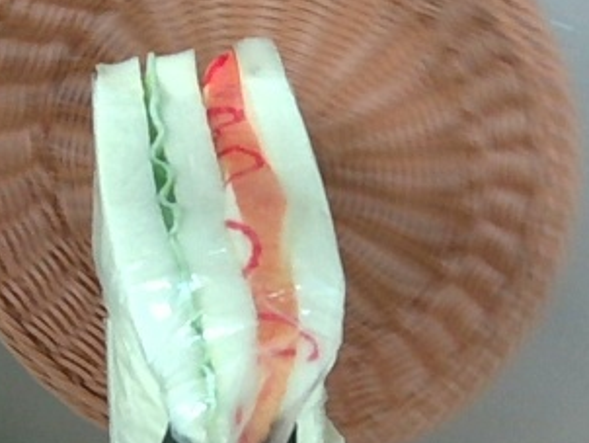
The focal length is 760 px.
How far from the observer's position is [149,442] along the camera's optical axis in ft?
0.51

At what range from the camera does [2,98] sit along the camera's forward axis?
362mm

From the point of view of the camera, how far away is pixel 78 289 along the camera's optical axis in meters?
0.40

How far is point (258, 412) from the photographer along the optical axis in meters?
0.14

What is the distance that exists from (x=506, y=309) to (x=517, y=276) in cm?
1.7

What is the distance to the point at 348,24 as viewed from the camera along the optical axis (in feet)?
1.19

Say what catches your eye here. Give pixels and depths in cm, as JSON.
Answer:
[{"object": "basket", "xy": [443, 86], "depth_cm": 36.9}, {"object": "sandwich", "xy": [213, 250], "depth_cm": 15.4}]

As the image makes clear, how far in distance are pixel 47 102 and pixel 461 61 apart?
20.5cm

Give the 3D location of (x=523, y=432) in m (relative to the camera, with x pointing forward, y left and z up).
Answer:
(0.428, -0.130, -0.119)

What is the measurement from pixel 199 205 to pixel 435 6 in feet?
0.75

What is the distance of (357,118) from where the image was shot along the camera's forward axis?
1.225 feet

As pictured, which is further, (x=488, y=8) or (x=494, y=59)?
(x=494, y=59)

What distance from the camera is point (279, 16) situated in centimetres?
36.4

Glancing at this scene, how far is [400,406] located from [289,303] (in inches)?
9.40

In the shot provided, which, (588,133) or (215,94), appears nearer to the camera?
(215,94)

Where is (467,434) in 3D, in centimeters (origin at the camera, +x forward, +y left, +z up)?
(43.1, -9.8, -12.1)

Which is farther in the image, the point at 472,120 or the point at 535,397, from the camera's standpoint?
the point at 535,397

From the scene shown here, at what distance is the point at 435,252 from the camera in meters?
0.39
